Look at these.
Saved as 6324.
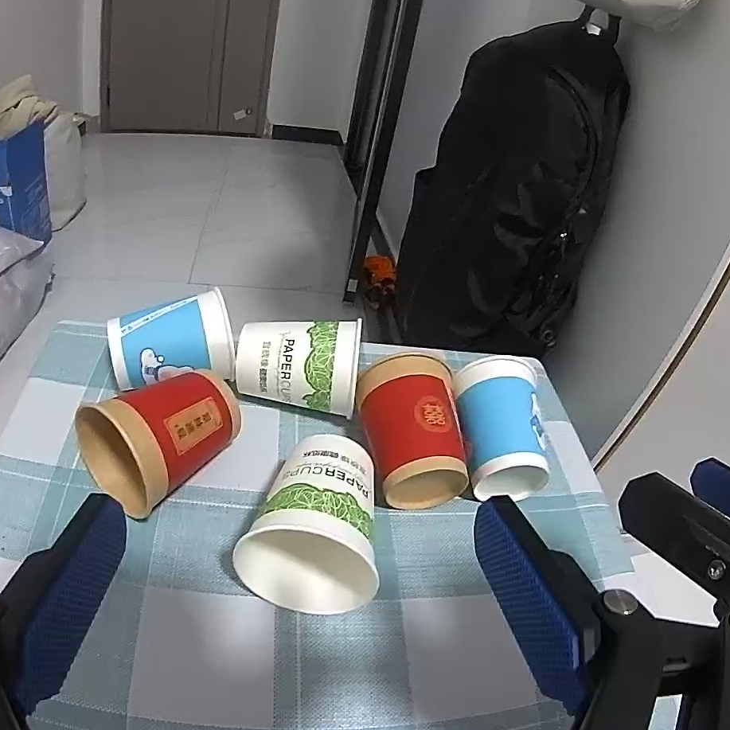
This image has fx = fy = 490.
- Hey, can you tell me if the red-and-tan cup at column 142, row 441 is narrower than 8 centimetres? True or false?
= true
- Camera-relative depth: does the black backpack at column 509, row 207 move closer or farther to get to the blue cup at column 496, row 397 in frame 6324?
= closer
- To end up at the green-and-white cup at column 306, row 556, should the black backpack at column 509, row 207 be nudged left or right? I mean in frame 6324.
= left
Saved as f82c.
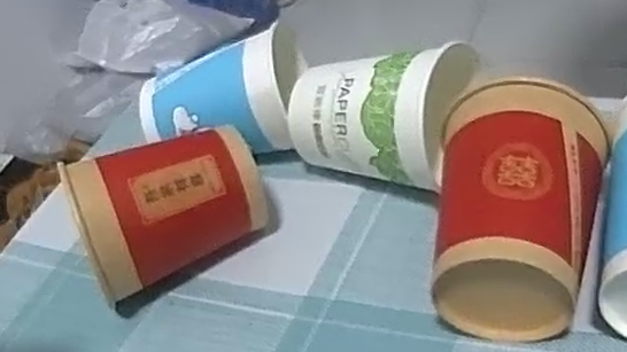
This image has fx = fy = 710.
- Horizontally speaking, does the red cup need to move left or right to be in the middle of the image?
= right
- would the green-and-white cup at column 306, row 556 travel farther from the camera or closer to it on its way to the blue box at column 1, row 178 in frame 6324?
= farther
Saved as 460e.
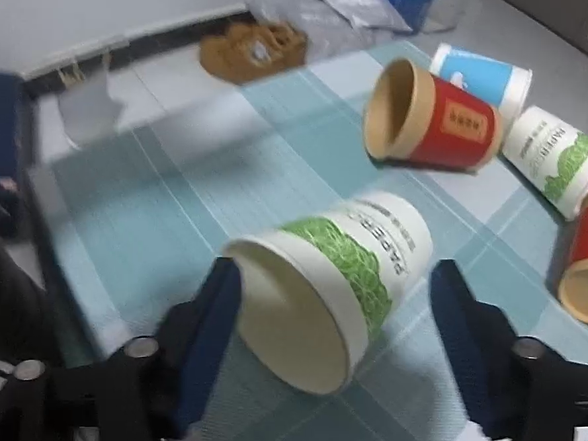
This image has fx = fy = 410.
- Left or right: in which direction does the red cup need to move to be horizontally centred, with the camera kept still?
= left
